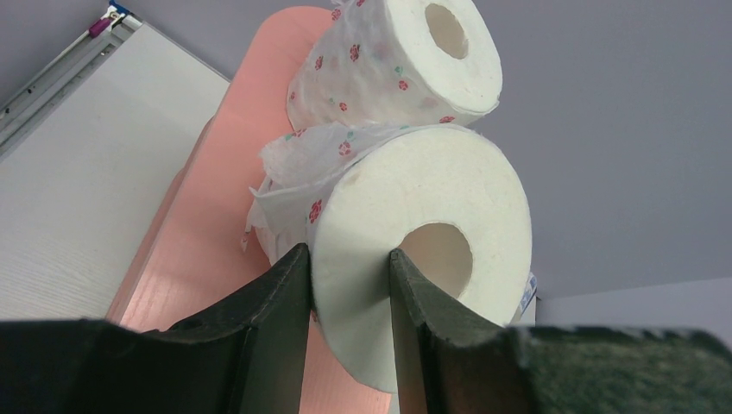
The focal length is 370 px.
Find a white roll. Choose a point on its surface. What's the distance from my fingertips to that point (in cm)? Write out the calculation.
Where the fingertips would meet: at (351, 254), depth ≈ 14.9 cm
White roll: at (400, 68), depth ≈ 19.9 cm
Ahead = object depth − fingertip depth = 19.9 − 14.9 = 5.0 cm
Right of the fingertips ≈ 2.4 cm
Down from the fingertips ≈ -9.3 cm
Distance = √(ahead² + right² + down²) = √(5.0² + 2.4² + (-9.3)²) = 10.8 cm
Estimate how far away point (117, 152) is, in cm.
53.6
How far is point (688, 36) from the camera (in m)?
0.43
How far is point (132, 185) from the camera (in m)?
0.53
